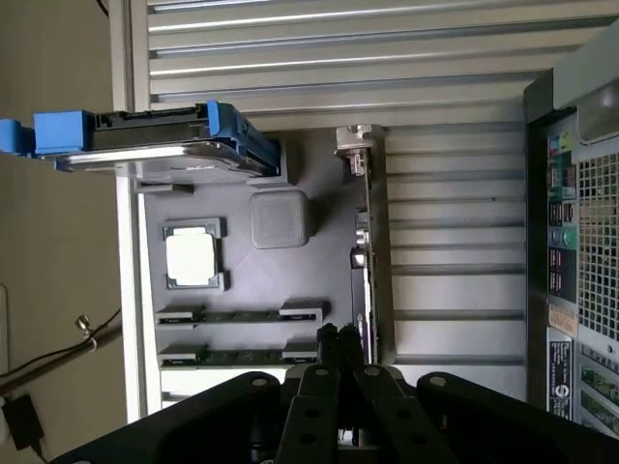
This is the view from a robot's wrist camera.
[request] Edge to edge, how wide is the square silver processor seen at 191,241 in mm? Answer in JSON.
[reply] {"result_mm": 46}
